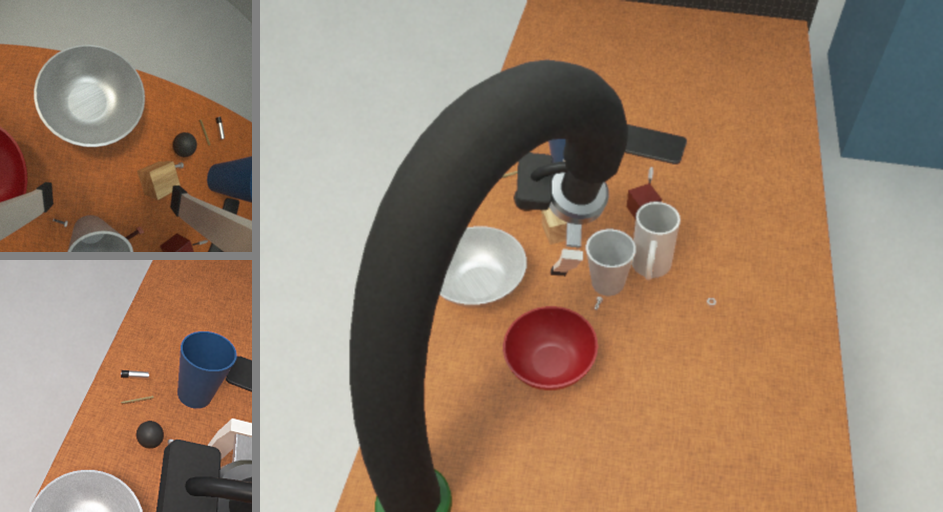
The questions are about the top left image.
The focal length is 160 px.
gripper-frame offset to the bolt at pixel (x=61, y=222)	Left: 2.9 inches, down: 2.8 inches, forward: 2.5 inches.
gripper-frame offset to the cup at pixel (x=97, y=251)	Left: 0.9 inches, down: 4.4 inches, forward: 2.0 inches.
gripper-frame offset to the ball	Right: 4.5 inches, up: 1.5 inches, forward: 4.2 inches.
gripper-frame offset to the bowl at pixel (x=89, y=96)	Left: 1.5 inches, up: 4.5 inches, forward: 4.4 inches.
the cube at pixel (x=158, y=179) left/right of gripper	Right.
